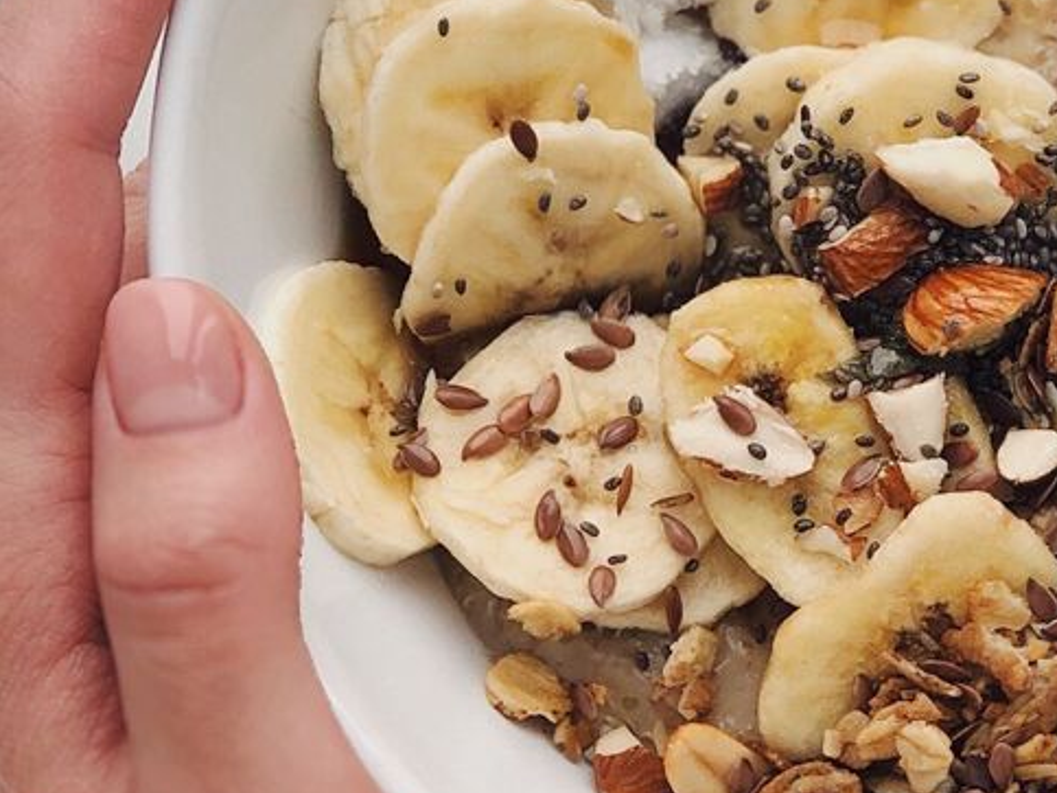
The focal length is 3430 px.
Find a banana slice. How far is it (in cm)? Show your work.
Location: (793, 401)
Edges: (729, 283), (845, 579)
Apparent size = √((845 − 729)² + (579 − 283)²) = 318 px
Actual size ≈ 3.0 cm
Distance = focal length × actual size / apparent size = 3430 × 3.0 / 318 = 32.4 cm
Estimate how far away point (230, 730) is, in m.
0.30
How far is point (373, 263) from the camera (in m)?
0.34
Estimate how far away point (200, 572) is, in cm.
29.7
